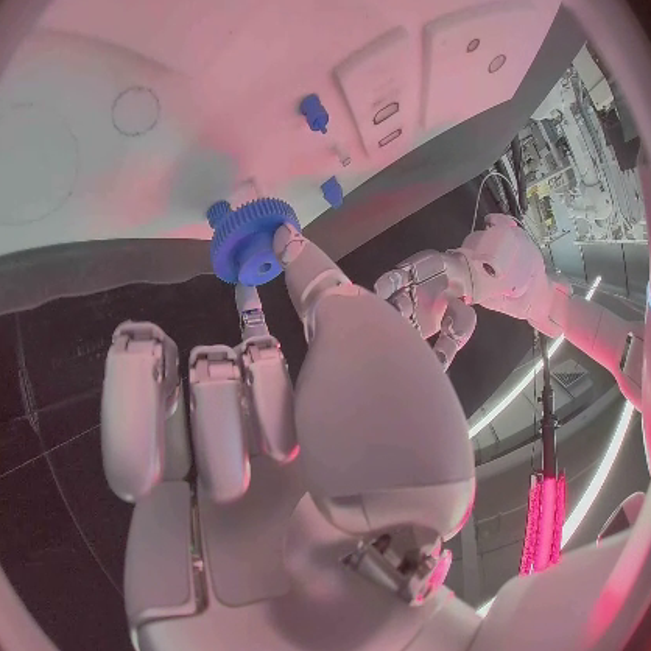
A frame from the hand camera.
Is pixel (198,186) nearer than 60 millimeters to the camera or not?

No.

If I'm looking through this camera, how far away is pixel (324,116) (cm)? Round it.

11 centimeters.

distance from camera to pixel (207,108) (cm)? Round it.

7 centimeters.

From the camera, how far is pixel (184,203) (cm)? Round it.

12 centimeters.

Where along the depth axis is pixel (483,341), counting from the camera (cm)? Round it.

107 centimeters.

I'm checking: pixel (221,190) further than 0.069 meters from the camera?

Yes.

